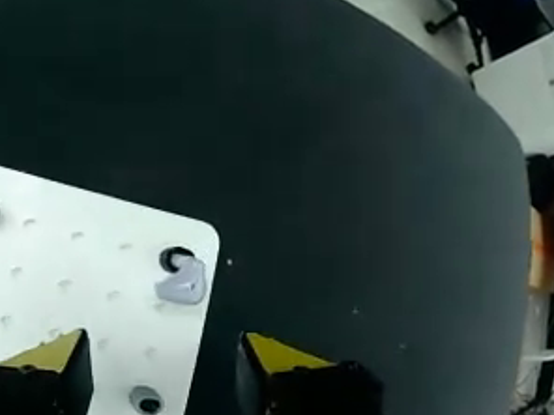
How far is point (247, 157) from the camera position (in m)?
0.197

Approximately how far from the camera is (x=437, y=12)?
195.1cm

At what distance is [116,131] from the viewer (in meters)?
0.163

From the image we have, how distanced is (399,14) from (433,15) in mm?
360

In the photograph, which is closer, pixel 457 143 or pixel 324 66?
pixel 324 66

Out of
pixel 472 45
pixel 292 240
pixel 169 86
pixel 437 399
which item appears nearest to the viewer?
pixel 169 86

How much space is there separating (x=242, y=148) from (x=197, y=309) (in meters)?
0.082

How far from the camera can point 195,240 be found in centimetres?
16.6

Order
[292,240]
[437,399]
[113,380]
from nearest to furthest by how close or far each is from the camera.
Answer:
[113,380]
[292,240]
[437,399]

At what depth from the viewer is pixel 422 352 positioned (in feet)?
0.828

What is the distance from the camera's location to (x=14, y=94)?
0.457 ft

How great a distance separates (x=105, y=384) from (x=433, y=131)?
280 millimetres

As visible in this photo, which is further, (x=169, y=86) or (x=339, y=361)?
(x=339, y=361)

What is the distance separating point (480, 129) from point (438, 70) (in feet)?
0.240

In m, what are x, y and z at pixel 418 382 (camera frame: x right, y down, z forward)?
(0.106, 0.120, 0.248)

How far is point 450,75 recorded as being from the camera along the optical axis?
0.334 metres

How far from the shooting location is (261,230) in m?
0.195

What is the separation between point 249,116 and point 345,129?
0.221 ft

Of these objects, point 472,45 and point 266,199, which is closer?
point 266,199

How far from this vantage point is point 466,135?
328 millimetres

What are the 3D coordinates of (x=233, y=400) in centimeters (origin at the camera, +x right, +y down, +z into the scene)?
(-1.6, 9.3, 17.4)

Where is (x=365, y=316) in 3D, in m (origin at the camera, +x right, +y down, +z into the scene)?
(0.055, 0.064, 0.226)

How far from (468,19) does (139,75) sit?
7.923ft
